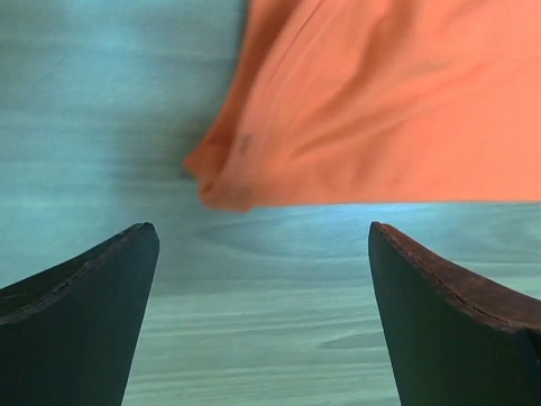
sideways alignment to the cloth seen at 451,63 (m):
0.09 right
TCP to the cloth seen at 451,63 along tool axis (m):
0.09
